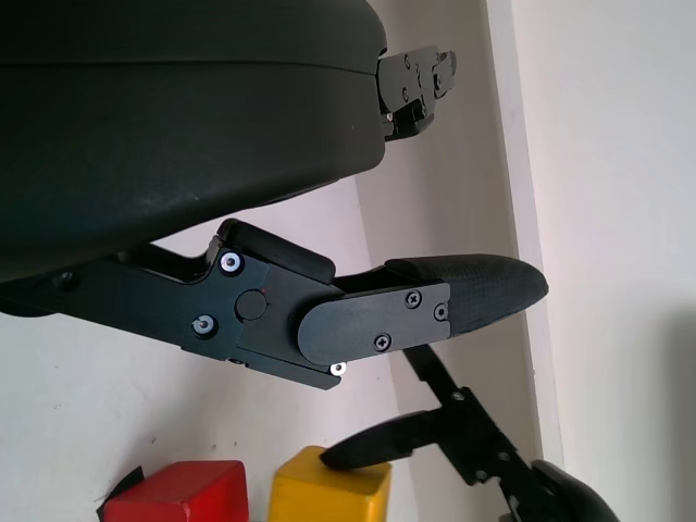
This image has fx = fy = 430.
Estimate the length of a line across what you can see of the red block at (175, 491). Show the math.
Physical size ≈ 6.1 cm
Endpoints: (112, 491), (247, 491)
Apparent size = 247 − 112 = 135 px
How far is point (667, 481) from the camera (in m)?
0.54
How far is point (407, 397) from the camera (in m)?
0.57
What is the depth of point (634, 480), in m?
0.55
